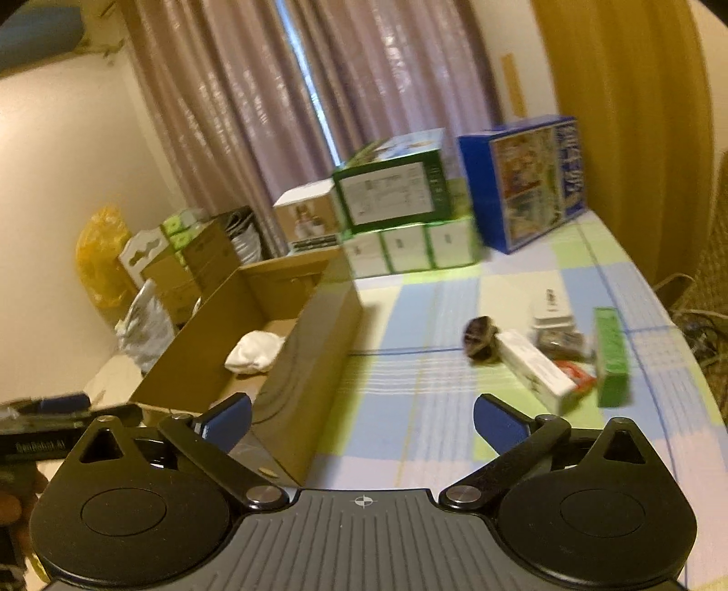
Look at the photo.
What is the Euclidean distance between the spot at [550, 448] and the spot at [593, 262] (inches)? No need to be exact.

23 inches

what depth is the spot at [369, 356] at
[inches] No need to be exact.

20 inches

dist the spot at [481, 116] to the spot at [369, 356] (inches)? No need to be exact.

53 inches

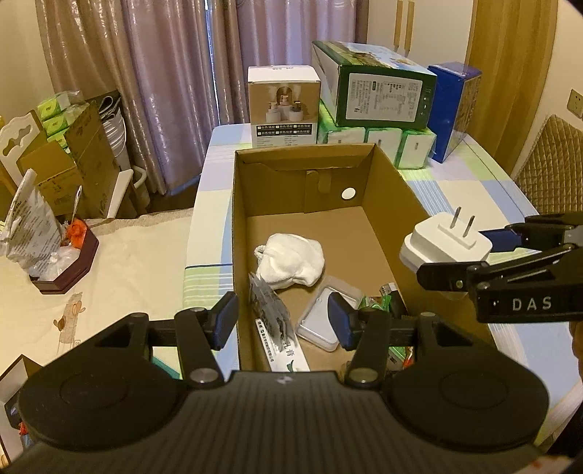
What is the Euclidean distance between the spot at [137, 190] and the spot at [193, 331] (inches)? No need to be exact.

60 inches

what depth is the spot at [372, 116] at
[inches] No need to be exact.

19 inches

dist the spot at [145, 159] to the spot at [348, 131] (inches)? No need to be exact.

55 inches

